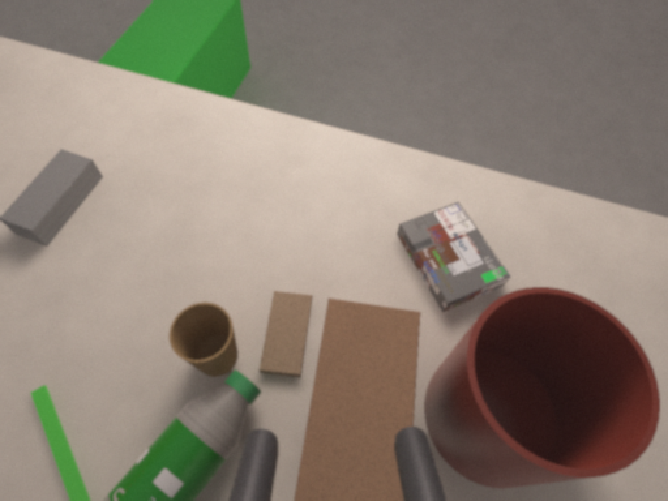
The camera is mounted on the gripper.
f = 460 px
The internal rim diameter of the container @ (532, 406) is 10.9 centimeters.
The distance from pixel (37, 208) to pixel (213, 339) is 22.8 centimeters.
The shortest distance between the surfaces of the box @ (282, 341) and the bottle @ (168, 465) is 1.5 centimeters.
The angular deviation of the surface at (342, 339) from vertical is 90 degrees.
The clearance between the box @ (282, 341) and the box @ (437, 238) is 11.2 centimeters.
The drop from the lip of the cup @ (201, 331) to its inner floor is 6.2 centimeters.
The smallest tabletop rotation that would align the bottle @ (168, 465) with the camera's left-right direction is 54 degrees.
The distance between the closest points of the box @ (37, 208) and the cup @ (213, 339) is 19.8 centimeters.
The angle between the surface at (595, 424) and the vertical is 0 degrees.
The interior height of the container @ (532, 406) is 13.2 centimeters.
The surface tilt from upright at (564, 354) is 0 degrees.
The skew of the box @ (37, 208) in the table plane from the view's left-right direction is 69 degrees.
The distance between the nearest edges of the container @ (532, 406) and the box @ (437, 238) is 4.2 centimeters.
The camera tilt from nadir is 30 degrees.
